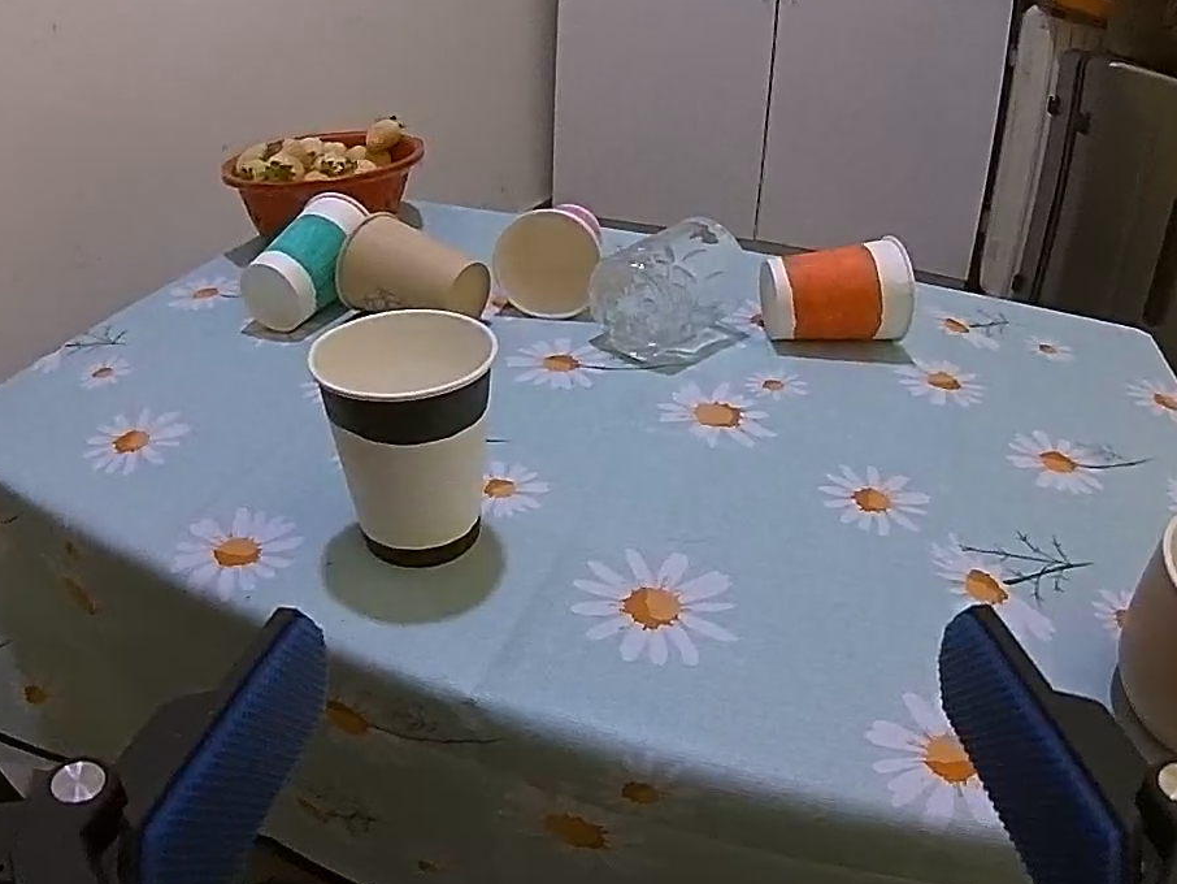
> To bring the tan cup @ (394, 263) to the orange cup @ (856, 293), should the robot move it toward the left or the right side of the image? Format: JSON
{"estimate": "right"}
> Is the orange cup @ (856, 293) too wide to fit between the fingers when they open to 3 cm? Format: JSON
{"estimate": true}
